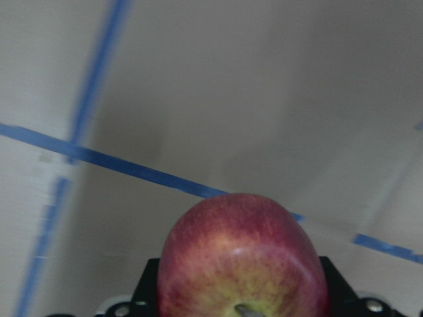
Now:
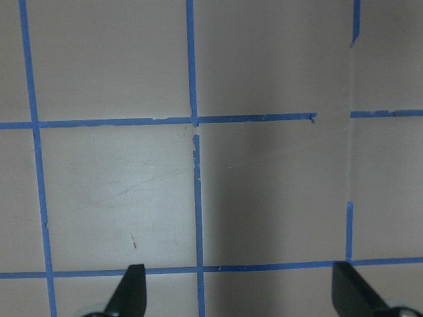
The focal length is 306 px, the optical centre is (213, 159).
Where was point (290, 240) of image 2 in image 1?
out of view
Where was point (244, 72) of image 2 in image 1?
[184, 85]
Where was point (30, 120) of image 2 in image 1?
out of view
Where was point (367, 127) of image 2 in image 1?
[356, 260]
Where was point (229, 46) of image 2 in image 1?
[171, 16]
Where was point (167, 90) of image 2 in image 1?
[2, 54]
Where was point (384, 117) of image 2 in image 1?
[390, 253]
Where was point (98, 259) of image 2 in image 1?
out of view
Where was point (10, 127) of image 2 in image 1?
out of view
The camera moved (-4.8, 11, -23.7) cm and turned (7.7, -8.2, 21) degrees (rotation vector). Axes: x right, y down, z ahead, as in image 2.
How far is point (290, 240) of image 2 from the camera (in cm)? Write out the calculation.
Same point in image 1: out of view, so can't triangulate
Depth ≈ 48.8 cm
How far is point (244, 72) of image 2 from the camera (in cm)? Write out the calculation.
Same point in image 1: (184, 85)
Lens distortion: small
With the camera's turn undone = (184, 85) rotated by (-7.7, 8.2, -21) degrees = (211, 134)
Shift in y = 134 − 72 = 62 px
Pixels from centre = 134 − 159 = -25 px
Depth = (focal length × move down − pixels from centre × move ahead) ÷ shift = (306 × 11 − (-25) × (-23.7)) ÷ 62 = (3366 − 592.5) ÷ 62 = 2773.5 ÷ 62 = 44.7 cm
